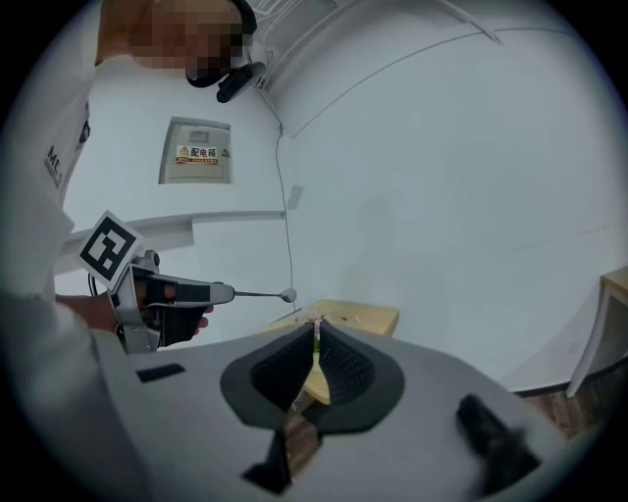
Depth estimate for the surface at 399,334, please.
Approx. 747 millimeters
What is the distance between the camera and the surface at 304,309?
Approx. 1000 millimeters
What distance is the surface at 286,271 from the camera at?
Approx. 1129 millimeters
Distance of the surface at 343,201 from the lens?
Approx. 901 millimeters
